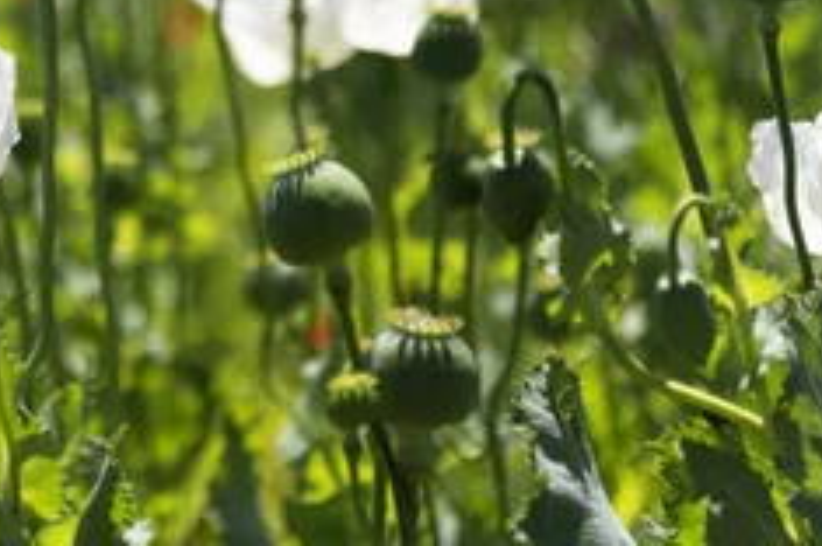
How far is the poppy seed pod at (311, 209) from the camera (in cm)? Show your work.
Edge pixels: (316, 150), (316, 268)
Actual size ≈ 3.7 cm
Size in the image = 268 − 150 = 118 px
Focal length ≈ 9320 px
Depth = focal length × actual size ÷ size in the image = 9320 × 3.7 ÷ 118 = 292.2 cm
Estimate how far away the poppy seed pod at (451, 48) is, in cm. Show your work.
Edge pixels: (447, 10), (447, 86)
Actual size ≈ 2.5 cm
Size in the image = 86 − 10 = 76 px
Depth = focal length × actual size ÷ size in the image = 9320 × 2.5 ÷ 76 = 306.6 cm
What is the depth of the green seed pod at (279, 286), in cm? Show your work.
Edge pixels: (243, 289), (314, 289)
Actual size ≈ 2.5 cm
Size in the image = 314 − 243 = 71 px
Depth = focal length × actual size ÷ size in the image = 9320 × 2.5 ÷ 71 = 328.2 cm
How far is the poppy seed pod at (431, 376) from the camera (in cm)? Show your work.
Edge pixels: (424, 310), (424, 430)
Actual size ≈ 3.7 cm
Size in the image = 430 − 310 = 120 px
Depth = focal length × actual size ÷ size in the image = 9320 × 3.7 ÷ 120 = 287.4 cm
